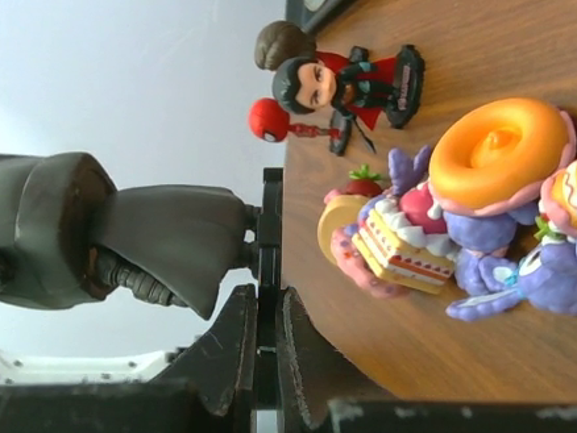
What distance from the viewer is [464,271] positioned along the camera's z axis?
0.846 feet

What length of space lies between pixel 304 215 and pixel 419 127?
0.312 m

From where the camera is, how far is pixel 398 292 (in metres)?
0.326

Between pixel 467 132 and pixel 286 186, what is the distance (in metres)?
0.546

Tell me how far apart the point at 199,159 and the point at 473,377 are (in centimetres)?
59.8

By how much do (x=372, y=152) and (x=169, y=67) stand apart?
0.440 meters

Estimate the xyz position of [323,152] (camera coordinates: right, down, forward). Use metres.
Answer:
(0.039, -0.072, 0.585)

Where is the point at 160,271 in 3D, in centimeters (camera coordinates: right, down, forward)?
(-3.6, 1.6, 14.5)

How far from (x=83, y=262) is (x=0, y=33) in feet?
2.339

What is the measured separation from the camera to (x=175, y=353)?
53.5 centimetres

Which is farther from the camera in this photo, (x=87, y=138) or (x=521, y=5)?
(x=87, y=138)

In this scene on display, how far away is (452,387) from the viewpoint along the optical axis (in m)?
0.296

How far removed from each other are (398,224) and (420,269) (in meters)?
0.030

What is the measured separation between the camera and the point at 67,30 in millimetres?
727

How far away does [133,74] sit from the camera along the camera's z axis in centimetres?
75.6

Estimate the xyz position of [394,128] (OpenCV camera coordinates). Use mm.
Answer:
(77, -64, 382)

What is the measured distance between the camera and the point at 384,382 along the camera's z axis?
0.387 m

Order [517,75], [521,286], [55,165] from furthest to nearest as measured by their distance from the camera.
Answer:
[517,75], [521,286], [55,165]

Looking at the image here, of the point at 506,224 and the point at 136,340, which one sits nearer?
the point at 506,224

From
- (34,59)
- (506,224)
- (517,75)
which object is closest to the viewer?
(506,224)

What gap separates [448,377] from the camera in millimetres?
299

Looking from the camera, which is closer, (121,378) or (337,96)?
(337,96)

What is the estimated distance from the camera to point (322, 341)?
0.099 m
